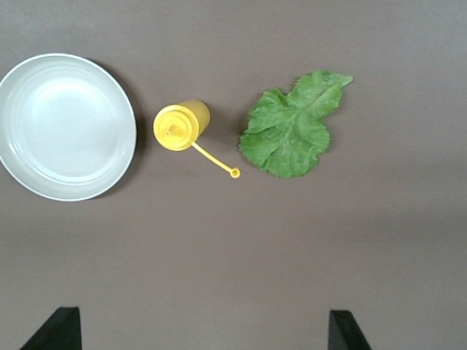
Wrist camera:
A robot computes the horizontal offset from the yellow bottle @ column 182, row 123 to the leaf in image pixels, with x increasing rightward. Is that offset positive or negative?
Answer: positive
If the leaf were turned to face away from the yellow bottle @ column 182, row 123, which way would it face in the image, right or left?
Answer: right
